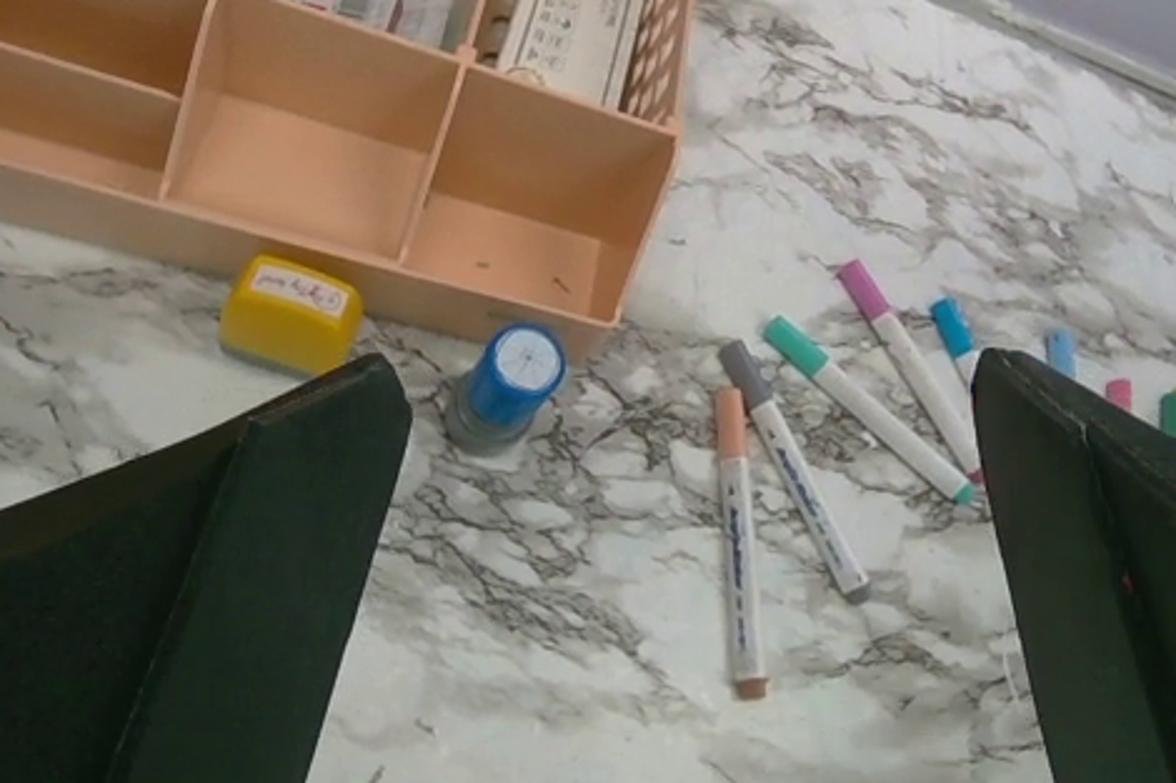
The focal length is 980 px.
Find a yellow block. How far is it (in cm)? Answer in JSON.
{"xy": [288, 313], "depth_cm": 31.9}
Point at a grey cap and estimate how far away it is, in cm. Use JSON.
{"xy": [739, 363], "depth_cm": 43.4}
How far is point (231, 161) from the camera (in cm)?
35.6
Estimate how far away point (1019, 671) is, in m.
0.432
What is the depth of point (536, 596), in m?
0.359
